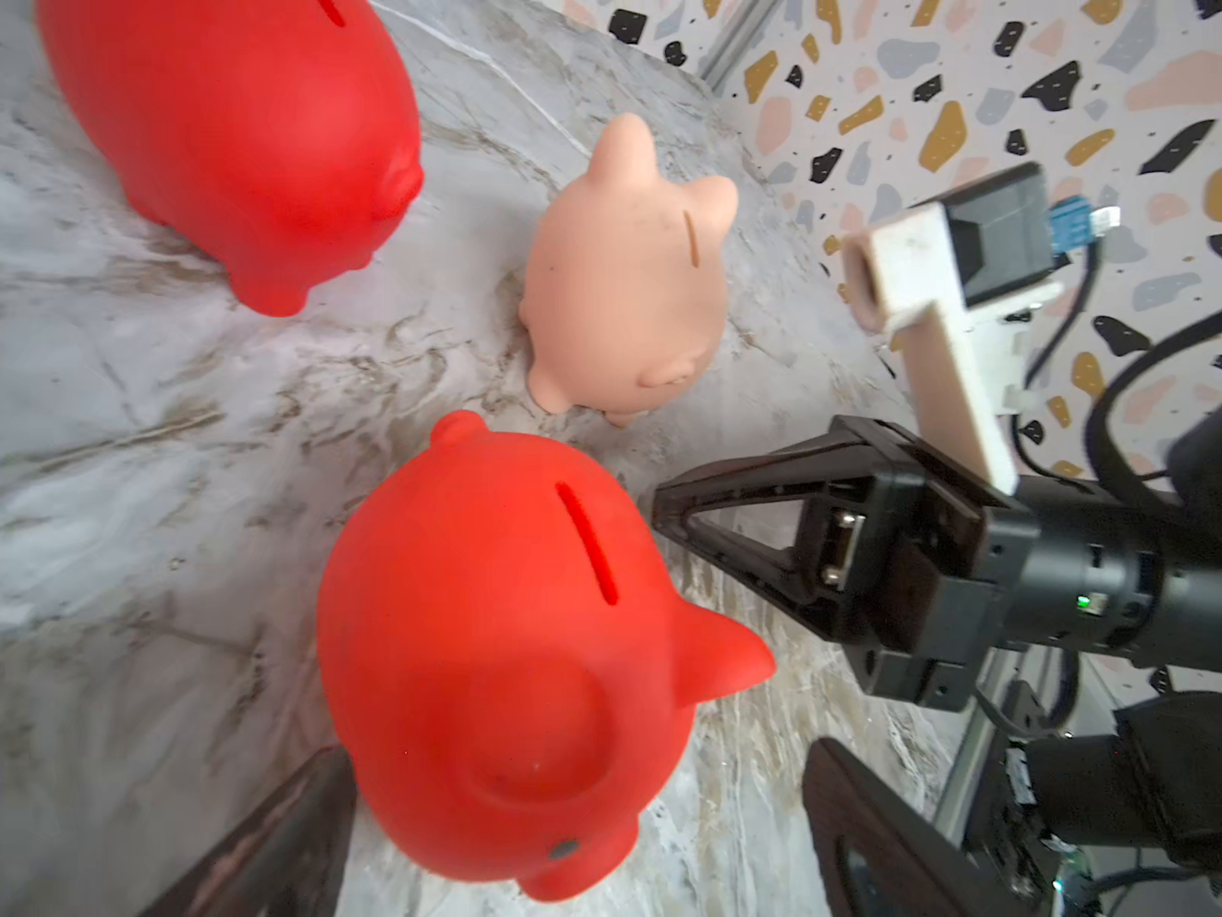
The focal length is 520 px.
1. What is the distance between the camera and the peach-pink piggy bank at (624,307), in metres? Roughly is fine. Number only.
0.23
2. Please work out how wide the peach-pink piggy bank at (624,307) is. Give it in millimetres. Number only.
96
